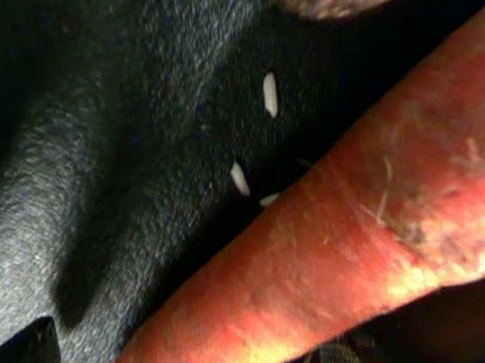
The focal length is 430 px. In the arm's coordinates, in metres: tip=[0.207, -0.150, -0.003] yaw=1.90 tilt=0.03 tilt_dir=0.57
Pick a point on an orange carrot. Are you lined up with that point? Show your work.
Orange carrot: at (401, 213)
Going straight down, the gripper lands at: (188, 338)
Error right in the image ≈ 0.027 m
Error up in the image ≈ 0.046 m
Image right, in the arm's axes = (cos(yaw), sin(yaw)) = (cos(1.90), sin(1.90)) = (-0.323, 0.946)
Image up, in the arm's axes = (-sin(yaw), cos(yaw)) = (-0.946, -0.323)
Move = error right · image right + error up · image up = 0.027 · (-0.323, 0.946) + 0.046 · (-0.946, -0.323) = (-0.052, 0.011) m
Goal = tip + move = (0.207, -0.150) + (-0.052, 0.011) = (0.155, -0.139) m
Length of the move = √((-0.052)² + 0.011²) = 0.053 m
Lined up (within 0.02 m)? 0.053 ≥ 0.02, so no
